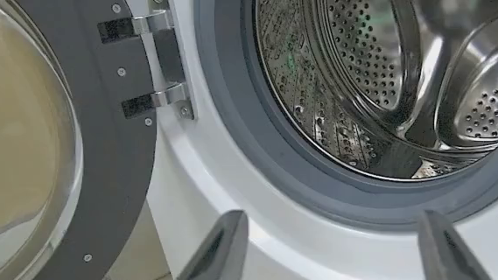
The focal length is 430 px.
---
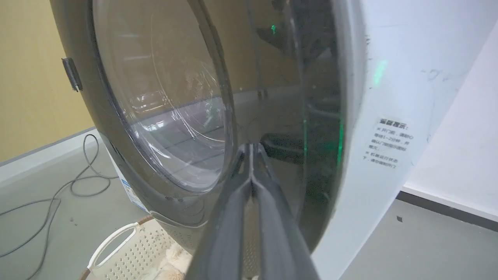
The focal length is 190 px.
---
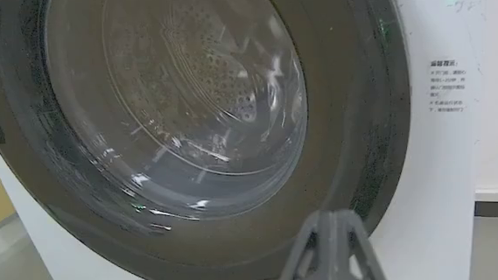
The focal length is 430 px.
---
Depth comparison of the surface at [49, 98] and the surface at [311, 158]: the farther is the surface at [49, 98].
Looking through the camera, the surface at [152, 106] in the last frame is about 55 centimetres away.
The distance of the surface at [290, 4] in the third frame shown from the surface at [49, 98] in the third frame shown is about 32 centimetres.
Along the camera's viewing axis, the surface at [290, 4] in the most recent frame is 38 centimetres out.
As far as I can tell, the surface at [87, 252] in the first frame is 46 centimetres from the camera.
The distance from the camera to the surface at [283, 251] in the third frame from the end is 50 centimetres.
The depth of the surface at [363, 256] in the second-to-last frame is 55 centimetres.
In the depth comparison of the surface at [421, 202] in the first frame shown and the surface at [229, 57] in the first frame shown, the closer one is the surface at [421, 202] in the first frame shown.
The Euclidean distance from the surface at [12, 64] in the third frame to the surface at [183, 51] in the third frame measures 19 centimetres.
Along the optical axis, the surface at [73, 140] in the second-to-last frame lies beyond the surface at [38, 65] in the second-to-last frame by 21 centimetres.
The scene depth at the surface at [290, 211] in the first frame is 48 centimetres.
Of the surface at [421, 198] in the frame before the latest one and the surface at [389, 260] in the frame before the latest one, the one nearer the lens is the surface at [389, 260] in the frame before the latest one.
